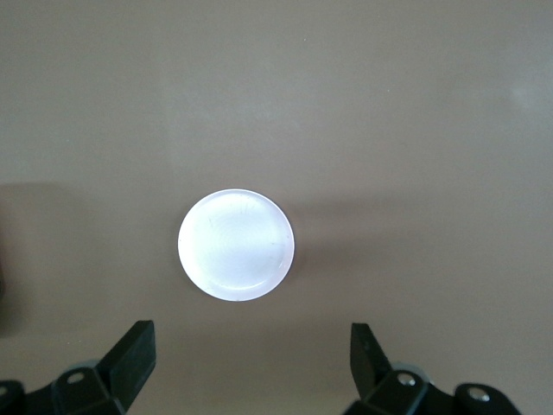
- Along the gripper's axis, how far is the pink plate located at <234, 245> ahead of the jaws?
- 38.4 cm
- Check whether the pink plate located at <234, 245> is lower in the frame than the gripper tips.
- No
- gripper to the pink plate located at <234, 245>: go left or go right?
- Left
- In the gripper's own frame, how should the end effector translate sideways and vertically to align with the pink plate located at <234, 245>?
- Left 5.8 cm, then down 4.6 cm
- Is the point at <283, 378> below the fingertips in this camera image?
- Yes
